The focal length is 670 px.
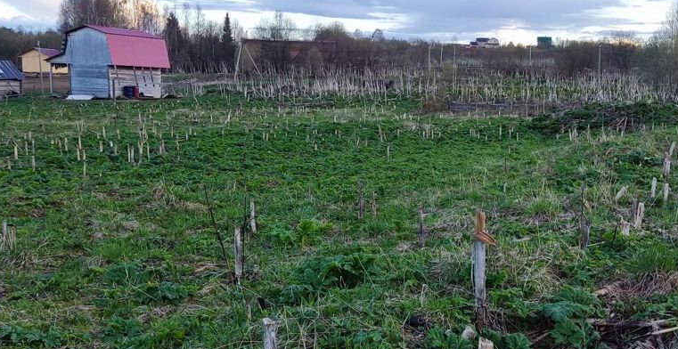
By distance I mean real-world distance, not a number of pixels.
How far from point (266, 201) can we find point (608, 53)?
40835 millimetres

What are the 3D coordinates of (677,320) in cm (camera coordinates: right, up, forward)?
(239, -104, 450)

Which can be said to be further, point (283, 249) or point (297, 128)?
point (297, 128)

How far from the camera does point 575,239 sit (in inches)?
253

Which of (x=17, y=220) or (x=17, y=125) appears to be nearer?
(x=17, y=220)

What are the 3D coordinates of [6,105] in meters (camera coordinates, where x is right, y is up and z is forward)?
(-14.40, 3.02, 31.28)

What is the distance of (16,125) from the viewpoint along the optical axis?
21.6 m

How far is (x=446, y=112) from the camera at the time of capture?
2738 centimetres

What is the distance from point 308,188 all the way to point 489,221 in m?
4.15

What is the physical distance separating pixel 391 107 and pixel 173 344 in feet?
82.8

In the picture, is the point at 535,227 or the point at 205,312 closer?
the point at 205,312

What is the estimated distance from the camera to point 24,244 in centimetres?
787

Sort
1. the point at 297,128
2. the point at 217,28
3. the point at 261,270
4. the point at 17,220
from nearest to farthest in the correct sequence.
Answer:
the point at 261,270, the point at 17,220, the point at 297,128, the point at 217,28

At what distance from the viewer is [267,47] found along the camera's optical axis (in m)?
50.8

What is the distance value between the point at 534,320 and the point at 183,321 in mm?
2587

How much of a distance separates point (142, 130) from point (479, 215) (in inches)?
570

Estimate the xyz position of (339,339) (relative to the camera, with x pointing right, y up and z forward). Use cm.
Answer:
(1, -105, 428)

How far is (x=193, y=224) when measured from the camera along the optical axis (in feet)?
29.3

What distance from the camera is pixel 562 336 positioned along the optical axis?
4.31 m

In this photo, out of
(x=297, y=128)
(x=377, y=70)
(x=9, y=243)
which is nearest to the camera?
(x=9, y=243)

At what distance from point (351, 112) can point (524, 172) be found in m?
15.1

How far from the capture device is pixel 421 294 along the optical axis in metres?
5.04

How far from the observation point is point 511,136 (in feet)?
62.4
